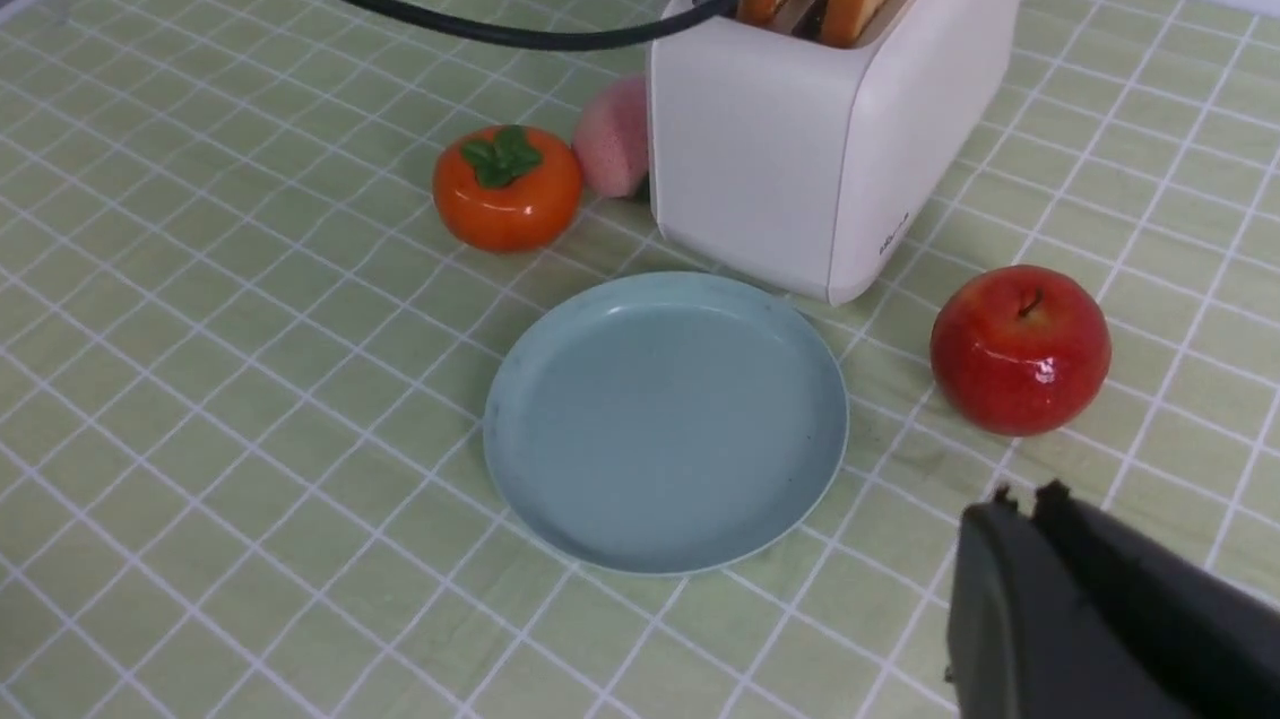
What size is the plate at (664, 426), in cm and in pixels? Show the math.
Physical size: about 18.8 cm
Opposite edges: (483, 423), (848, 423)
Size in the image = 848 - 483 = 365 px
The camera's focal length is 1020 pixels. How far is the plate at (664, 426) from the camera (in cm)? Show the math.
Depth = focal length * physical size / size in the image = 1020 * 18.8 / 365 = 52.5 cm
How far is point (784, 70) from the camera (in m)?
0.461
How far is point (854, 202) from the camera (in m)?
0.495
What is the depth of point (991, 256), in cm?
59.9
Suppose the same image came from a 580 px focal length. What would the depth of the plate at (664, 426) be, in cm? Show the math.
Depth = focal length * physical size / size in the image = 580 * 18.8 / 365 = 29.9 cm
